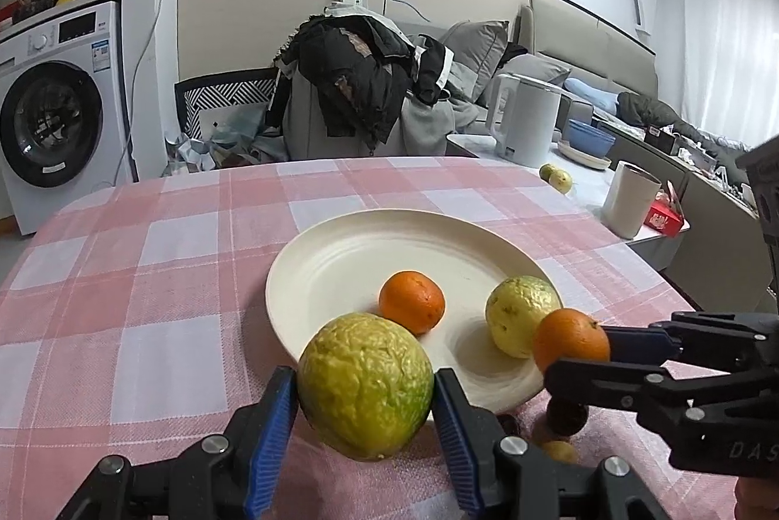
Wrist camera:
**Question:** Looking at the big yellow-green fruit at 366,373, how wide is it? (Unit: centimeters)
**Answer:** Around 4.3 cm, I'd say.

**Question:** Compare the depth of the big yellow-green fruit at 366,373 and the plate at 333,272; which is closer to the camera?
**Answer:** It's the big yellow-green fruit.

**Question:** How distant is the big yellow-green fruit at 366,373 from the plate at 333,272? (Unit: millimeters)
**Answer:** Approximately 210 mm.

